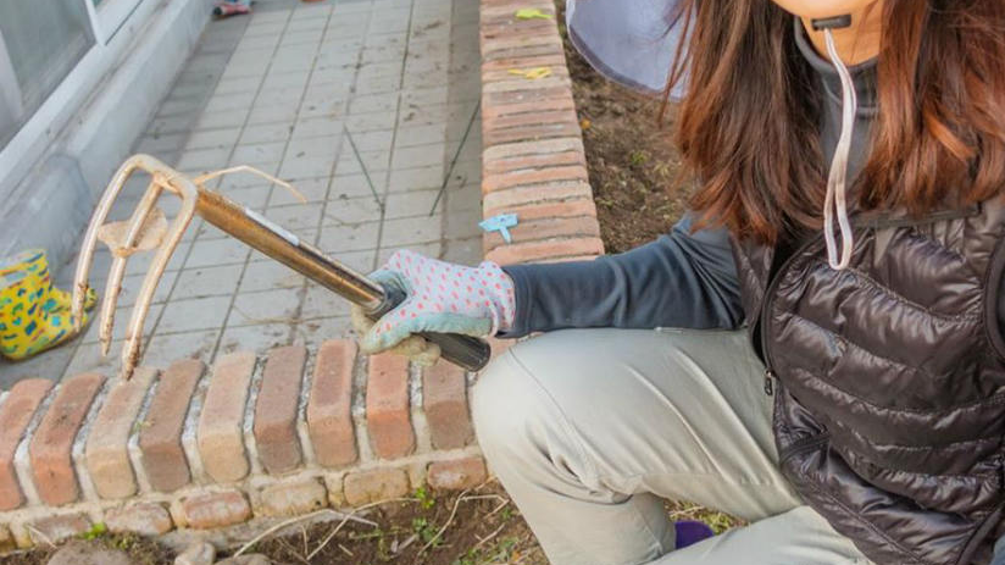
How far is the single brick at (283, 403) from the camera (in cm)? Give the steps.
Edges: (281, 348), (277, 475)
Actual span: about 24.2 cm
Apparent span = sqrt((281 - 277)^2 + (475 - 348)^2) = 127 px
Focal length: about 1250 px
Depth = focal length * actual span / apparent span = 1250 * 24.2 / 127 = 238.2 cm
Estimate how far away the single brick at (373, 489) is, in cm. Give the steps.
Edges: (342, 491), (410, 480)
Actual span: about 13.4 cm
Apparent span = sqrt((410 - 342)^2 + (491 - 480)^2) = 69 px
Depth = focal length * actual span / apparent span = 1250 * 13.4 / 69 = 242.8 cm
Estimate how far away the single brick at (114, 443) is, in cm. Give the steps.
Edges: (140, 369), (120, 501)
Actual span: about 25.3 cm
Apparent span = sqrt((140 - 120)^2 + (501 - 369)^2) = 134 px
Depth = focal length * actual span / apparent span = 1250 * 25.3 / 134 = 236.0 cm
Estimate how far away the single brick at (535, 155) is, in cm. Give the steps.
Edges: (482, 160), (583, 149)
Actual span: about 24.8 cm
Apparent span = sqrt((583 - 482)^2 + (160 - 149)^2) = 102 px
Depth = focal length * actual span / apparent span = 1250 * 24.8 / 102 = 303.9 cm
